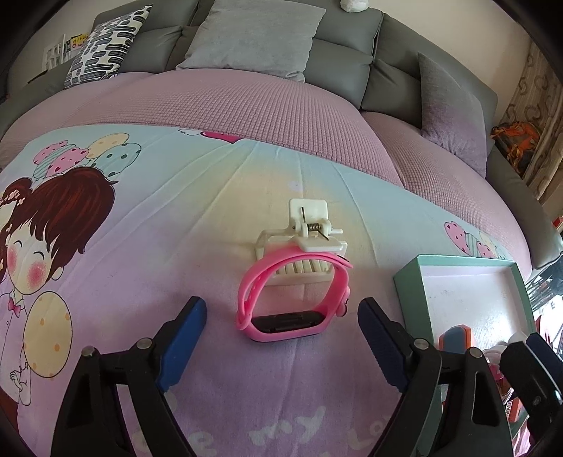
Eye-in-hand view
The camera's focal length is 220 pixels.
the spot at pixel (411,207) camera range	9 in.
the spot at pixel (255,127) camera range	11 in.
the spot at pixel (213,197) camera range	6 in.
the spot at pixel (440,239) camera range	8 in.
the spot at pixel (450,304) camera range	6 in.
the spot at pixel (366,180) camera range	9 in.
